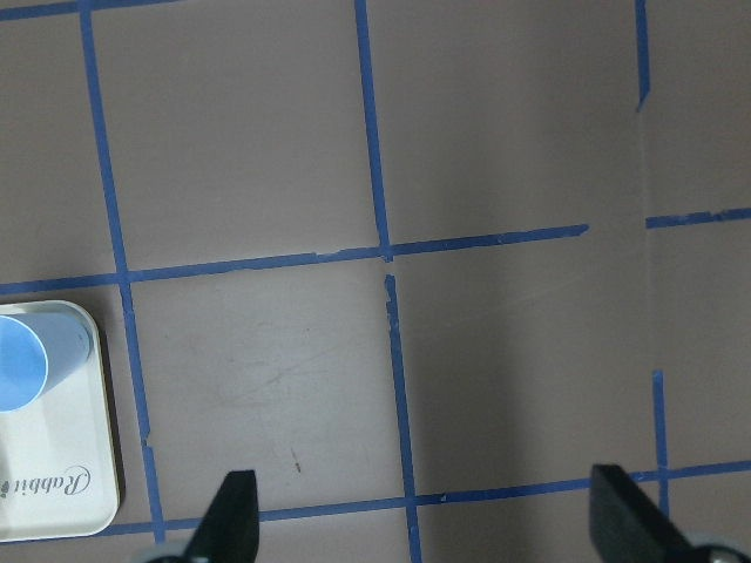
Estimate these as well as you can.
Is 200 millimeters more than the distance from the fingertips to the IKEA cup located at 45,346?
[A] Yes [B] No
B
